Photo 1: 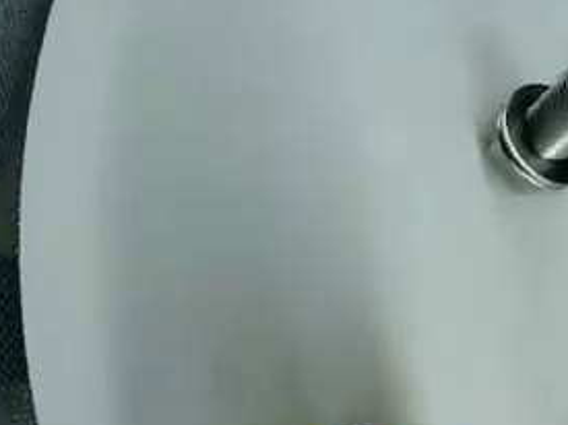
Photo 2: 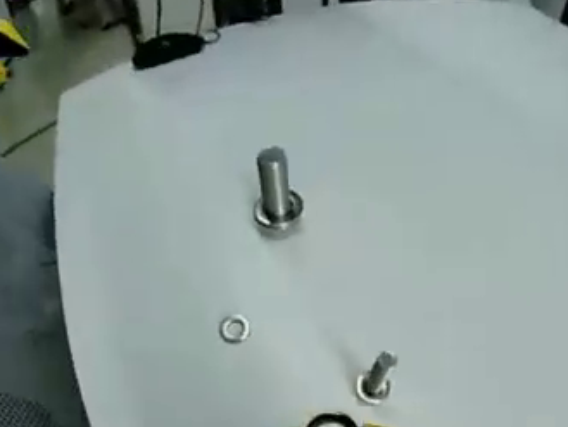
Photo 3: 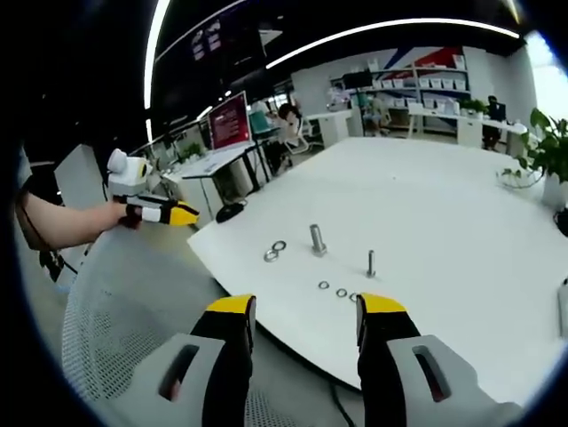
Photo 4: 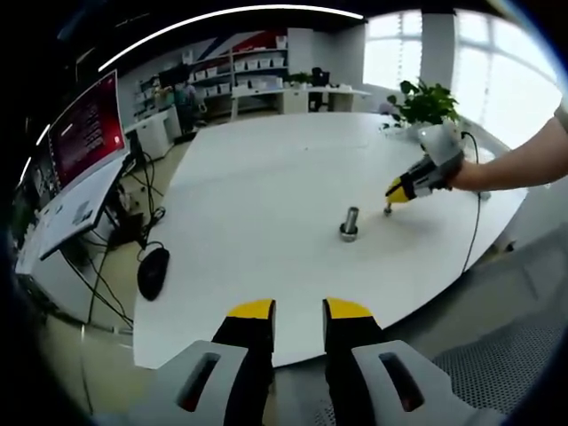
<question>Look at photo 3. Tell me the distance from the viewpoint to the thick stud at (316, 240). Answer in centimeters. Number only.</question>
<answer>36.6</answer>
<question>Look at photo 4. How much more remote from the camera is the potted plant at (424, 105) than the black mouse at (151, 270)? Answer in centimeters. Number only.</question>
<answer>38.6</answer>
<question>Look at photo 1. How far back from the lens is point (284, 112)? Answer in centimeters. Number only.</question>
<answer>14.5</answer>
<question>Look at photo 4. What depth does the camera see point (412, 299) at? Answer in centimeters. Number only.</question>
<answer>24.6</answer>
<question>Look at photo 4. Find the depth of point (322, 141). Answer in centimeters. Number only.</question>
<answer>70.5</answer>
